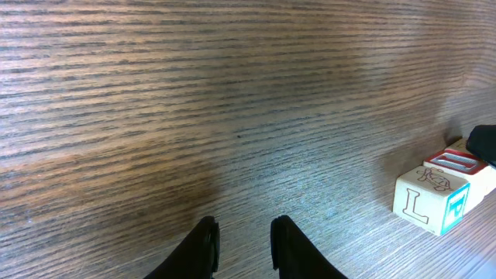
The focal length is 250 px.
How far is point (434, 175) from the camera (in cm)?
16.8
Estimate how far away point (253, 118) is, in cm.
10.3
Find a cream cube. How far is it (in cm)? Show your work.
Location: (431, 193)
Edge pixels: (420, 225), (438, 171)
Span in the image = sqrt((438 - 420)^2 + (225 - 171)^2) = 57 px
True span ≈ 3.8 cm
Distance from the camera = focal length * true span / span in the image = 250 * 3.8 / 57 = 16.7 cm
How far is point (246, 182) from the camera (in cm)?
11.0
